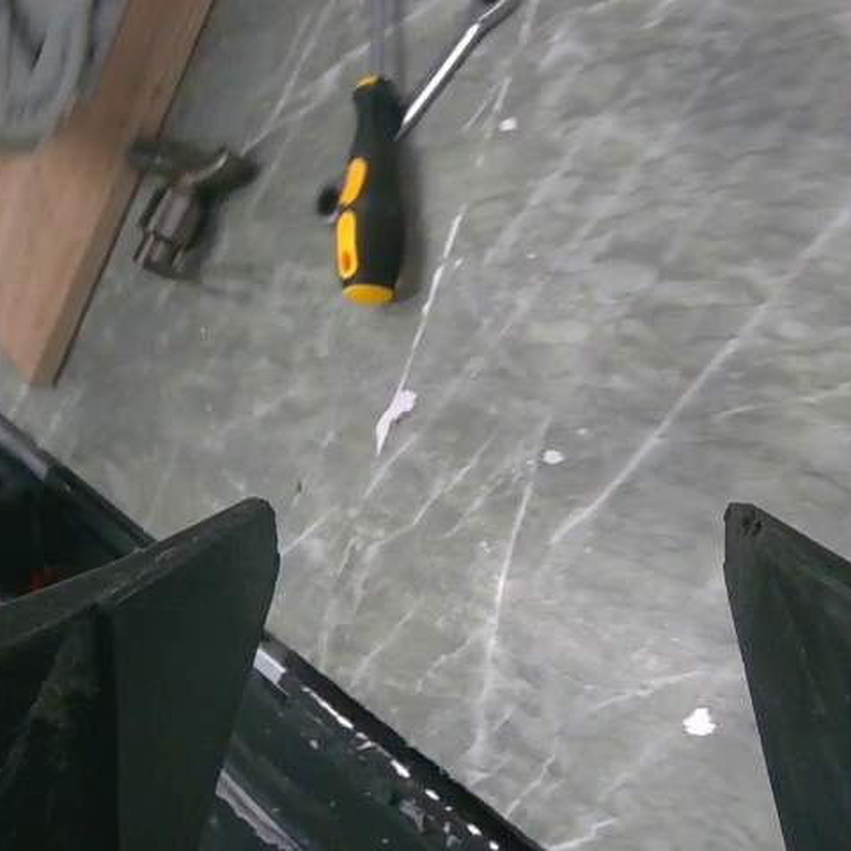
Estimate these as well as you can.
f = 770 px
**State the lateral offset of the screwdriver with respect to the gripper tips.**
left by 6.0 centimetres

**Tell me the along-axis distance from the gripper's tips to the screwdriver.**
19.4 centimetres

